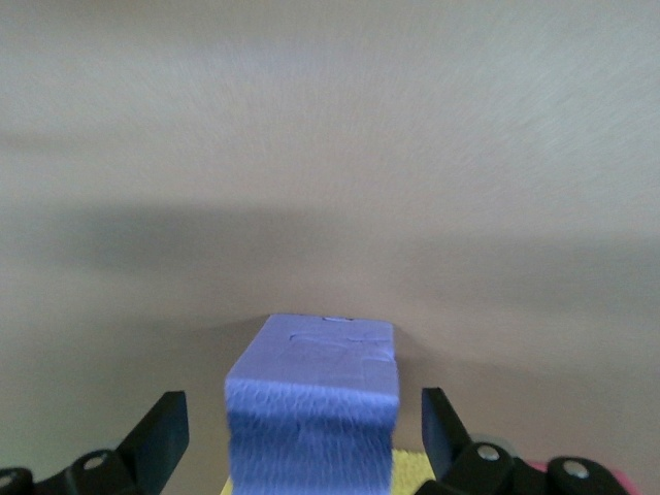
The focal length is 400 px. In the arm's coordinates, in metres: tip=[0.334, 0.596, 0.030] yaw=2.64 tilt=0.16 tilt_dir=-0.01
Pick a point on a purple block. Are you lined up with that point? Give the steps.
Purple block: at (312, 387)
Going straight down, the gripper lands at: (306, 394)
Offset right in the image ≈ 0.008 m
Offset up in the image ≈ 0.018 m
Image right, in the arm's axes = (cos(yaw), sin(yaw)) = (cos(2.64), sin(2.64)) = (-0.877, 0.481)
Image up, in the arm's axes = (-sin(yaw), cos(yaw)) = (-0.481, -0.877)
Move = offset right × image right + offset up × image up = 0.008 × (-0.877, 0.481) + 0.018 × (-0.481, -0.877) = (-0.016, -0.012) m
New position = tip + move = (0.334, 0.596) + (-0.016, -0.012) = (0.318, 0.584) m
Distance to move = √((-0.016)² + (-0.012)²) = 0.02000 m
Lined up (within 0.02 m)? 0.02000 ≥ 0.02, so no
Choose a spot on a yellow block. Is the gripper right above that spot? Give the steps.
Yellow block: at (410, 471)
Going straight down, the gripper lands at: (306, 394)
Offset right in the image ≈ 0.046 m
Offset up in the image ≈ -0.056 m
Image right, in the arm's axes = (cos(yaw), sin(yaw)) = (cos(2.64), sin(2.64)) = (-0.877, 0.481)
Image up, in the arm's axes = (-sin(yaw), cos(yaw)) = (-0.481, -0.877)
Move = offset right × image right + offset up × image up = 0.046 × (-0.877, 0.481) + (-0.056) × (-0.481, -0.877) = (-0.013, 0.071) m
New position = tip + move = (0.334, 0.596) + (-0.013, 0.071) = (0.321, 0.667) m
Distance to move = √((-0.013)² + 0.071²) = 0.072 m
Lined up (within 0.02 m)? 0.072 ≥ 0.02, so no
